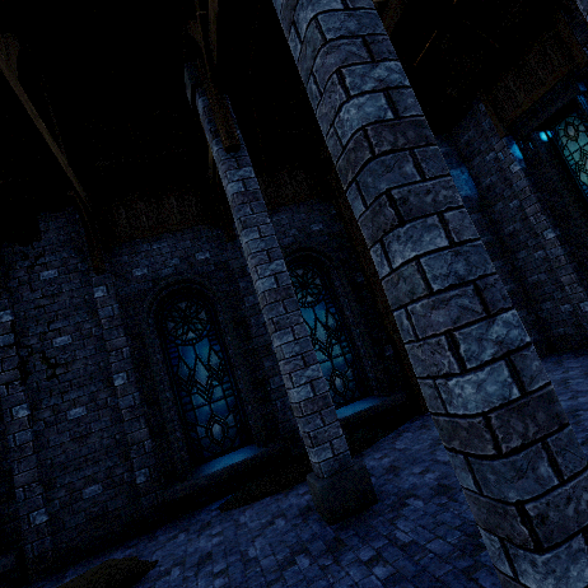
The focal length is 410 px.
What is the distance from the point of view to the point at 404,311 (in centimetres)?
233

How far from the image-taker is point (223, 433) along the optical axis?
939cm

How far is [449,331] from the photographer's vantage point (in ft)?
6.73

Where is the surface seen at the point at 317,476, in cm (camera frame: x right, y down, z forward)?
(34, 247, 582)

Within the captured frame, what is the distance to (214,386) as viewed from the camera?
9565mm

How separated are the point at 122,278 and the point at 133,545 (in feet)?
17.0

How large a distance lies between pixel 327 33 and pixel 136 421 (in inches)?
327

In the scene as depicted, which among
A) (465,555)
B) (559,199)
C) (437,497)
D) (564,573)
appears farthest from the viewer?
(559,199)

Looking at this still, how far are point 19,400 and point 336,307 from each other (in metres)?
7.06

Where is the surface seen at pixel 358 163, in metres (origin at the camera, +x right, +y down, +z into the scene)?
(0.38, -0.77, 2.32)

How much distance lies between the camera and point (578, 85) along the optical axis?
326 inches

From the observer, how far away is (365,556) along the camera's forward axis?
14.4 feet

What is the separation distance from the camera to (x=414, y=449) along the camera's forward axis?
23.8ft

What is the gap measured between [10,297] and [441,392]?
30.9ft

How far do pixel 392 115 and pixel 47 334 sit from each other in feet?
29.0

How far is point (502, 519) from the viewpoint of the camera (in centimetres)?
204

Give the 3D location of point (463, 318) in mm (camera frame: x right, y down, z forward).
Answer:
(866, 118, 2060)

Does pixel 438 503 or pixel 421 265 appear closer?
pixel 421 265

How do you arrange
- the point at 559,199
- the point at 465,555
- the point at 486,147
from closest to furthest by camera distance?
the point at 465,555
the point at 559,199
the point at 486,147

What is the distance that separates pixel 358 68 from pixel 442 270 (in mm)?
1301

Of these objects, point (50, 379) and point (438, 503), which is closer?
point (438, 503)

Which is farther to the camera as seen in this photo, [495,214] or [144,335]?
[495,214]

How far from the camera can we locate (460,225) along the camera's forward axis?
2.20 metres
